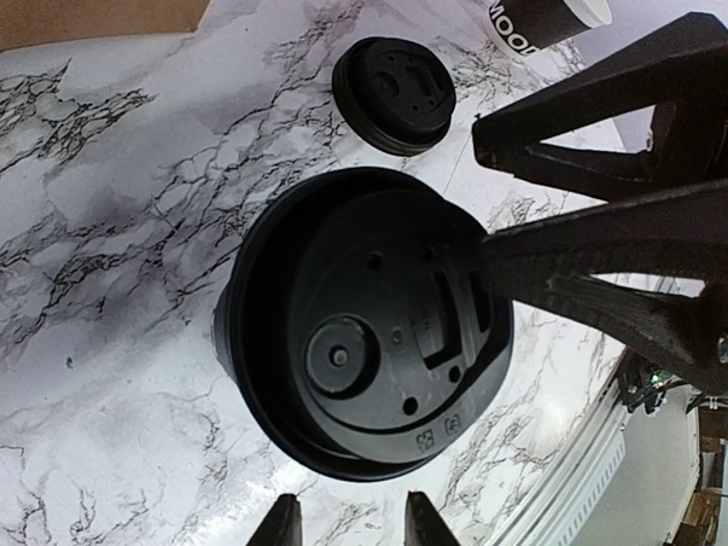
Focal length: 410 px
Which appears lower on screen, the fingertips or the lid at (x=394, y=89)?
The fingertips.
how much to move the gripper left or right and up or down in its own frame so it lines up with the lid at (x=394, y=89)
Right: 0.027 m, up: 0.109 m.
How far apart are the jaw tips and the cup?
Approximately 0.402 m.
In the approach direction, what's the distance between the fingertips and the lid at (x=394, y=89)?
Approximately 0.208 m.
